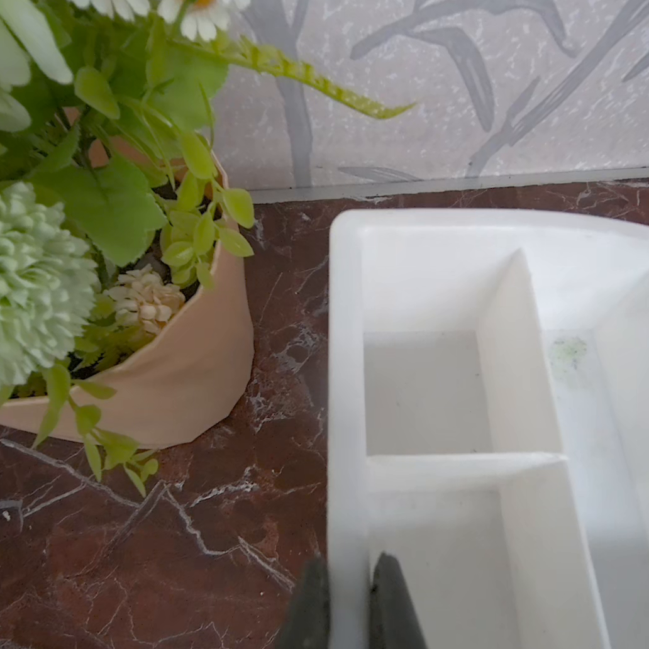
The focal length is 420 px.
[request] Is the potted plant at x=0, y=218 on the left-hand side of the gripper?
[reply] Yep.
[request] is the potted plant at x=0, y=218 down or up from the flower pot at x=181, y=383 in the photo? one word answer
[reply] up
[request] For the flower pot at x=181, y=383 to end up horizontally centred in the image, which way sideways does it need to move?
[reply] right
[request] is the potted plant at x=0, y=218 farther from the camera than the flower pot at x=181, y=383 or closer? one word please
[reply] closer
